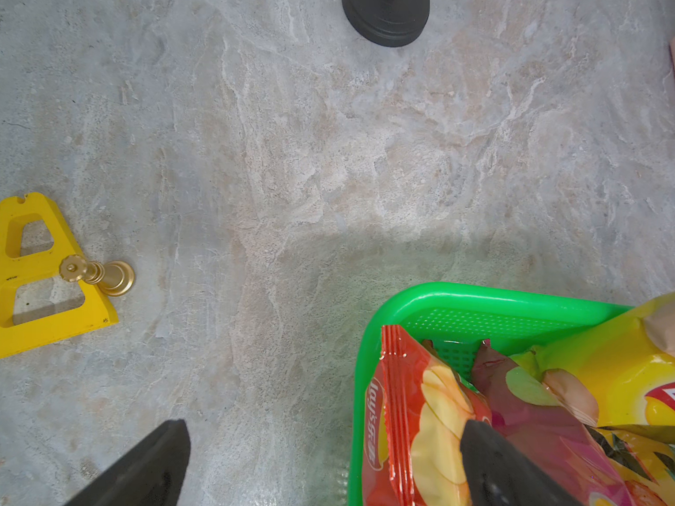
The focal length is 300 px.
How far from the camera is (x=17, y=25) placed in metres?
0.29

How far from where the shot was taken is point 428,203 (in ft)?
1.14

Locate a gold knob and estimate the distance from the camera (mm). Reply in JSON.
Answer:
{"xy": [101, 274], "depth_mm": 228}

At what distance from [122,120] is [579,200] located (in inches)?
21.30

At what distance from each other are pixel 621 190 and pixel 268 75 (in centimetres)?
47.7

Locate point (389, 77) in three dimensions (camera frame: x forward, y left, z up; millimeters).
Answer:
(367, -61, 198)

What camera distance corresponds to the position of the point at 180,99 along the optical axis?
308mm

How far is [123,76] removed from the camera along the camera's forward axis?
0.984 feet

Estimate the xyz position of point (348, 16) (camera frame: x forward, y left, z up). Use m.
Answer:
(0.367, -0.012, 0.267)

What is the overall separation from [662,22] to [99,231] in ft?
2.69

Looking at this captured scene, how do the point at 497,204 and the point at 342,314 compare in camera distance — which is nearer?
the point at 342,314

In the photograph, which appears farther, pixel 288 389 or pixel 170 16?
pixel 170 16

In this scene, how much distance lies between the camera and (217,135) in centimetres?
30.9

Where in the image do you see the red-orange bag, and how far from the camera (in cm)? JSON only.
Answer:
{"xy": [418, 421], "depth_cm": 13.5}

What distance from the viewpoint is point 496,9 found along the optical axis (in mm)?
423

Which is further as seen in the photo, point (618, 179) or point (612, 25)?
point (612, 25)

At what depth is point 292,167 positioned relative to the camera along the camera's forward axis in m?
0.32

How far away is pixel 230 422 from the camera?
264mm

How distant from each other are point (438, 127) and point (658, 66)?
388 millimetres
